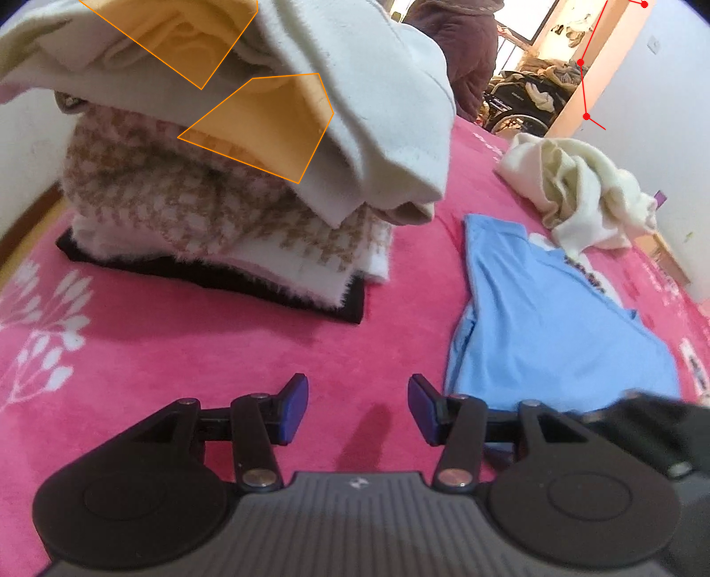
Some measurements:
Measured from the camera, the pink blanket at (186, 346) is 16.2 centimetres away.
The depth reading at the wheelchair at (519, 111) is 156.3 centimetres.
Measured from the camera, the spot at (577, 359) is 27.2 centimetres away.
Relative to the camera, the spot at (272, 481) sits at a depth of 6.1 centimetres.
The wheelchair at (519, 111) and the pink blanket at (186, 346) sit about 210.7 centimetres from each other.
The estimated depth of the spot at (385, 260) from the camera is 24.1 centimetres.
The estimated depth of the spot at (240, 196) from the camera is 15.1 centimetres.
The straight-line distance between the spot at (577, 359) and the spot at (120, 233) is 37.7 centimetres.
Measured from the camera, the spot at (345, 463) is 15.7 centimetres away.
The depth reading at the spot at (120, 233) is 14.3 centimetres.
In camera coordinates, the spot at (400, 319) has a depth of 22.9 centimetres.
